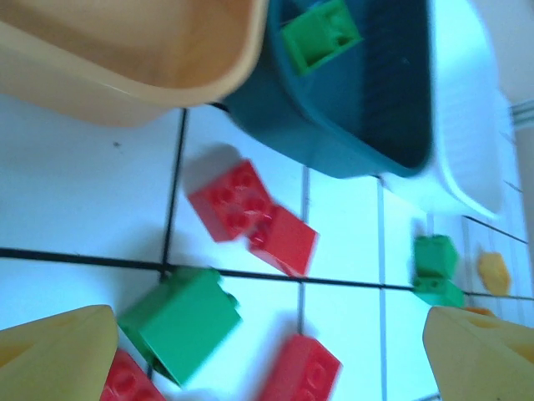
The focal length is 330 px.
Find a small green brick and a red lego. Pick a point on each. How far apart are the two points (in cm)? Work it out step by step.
Small green brick: at (436, 291), depth ≈ 30.2 cm
Red lego: at (234, 200), depth ≈ 17.8 cm
Difference across the image ≈ 19.4 cm
Depth difference = 30.2 - 17.8 = 12.4 cm
Straight-line distance = √(difference across the image² + depth difference²) = √(19.4² + 12.4²) = 23.0 cm
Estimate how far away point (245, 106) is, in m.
0.187
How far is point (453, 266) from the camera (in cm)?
31.4
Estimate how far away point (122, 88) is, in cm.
10.1
